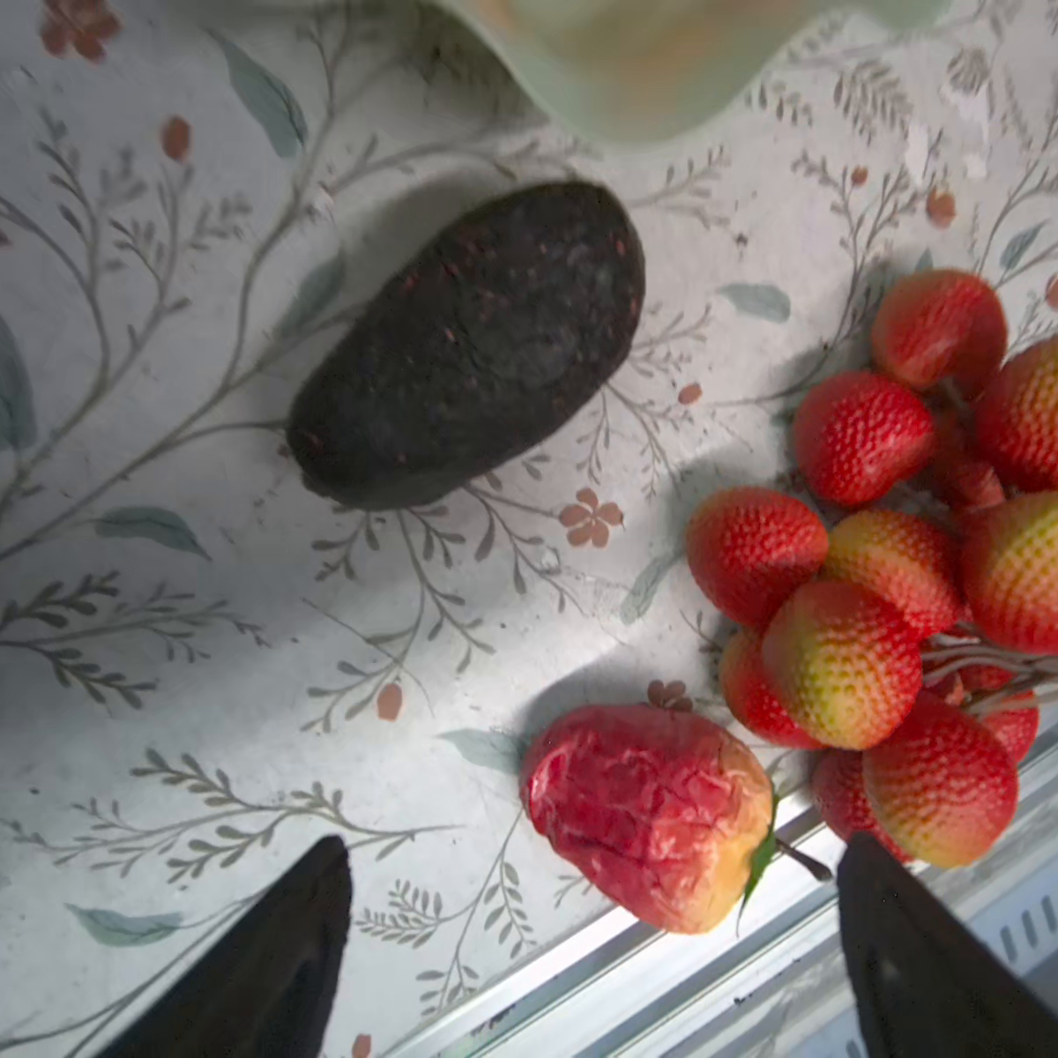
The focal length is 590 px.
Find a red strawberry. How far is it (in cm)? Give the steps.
Location: (753, 531)
Edge pixels: (704, 593), (796, 500)
Size in the image = √((796 − 704)² + (593 − 500)²) = 131 px
Actual size ≈ 3.5 cm
Distance = focal length × actual size / size in the image = 590 × 3.5 / 131 = 15.8 cm
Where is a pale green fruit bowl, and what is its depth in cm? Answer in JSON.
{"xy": [653, 93], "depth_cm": 12.4}
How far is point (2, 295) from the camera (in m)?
0.143
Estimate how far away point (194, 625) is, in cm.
16.1
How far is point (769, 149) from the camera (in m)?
0.183
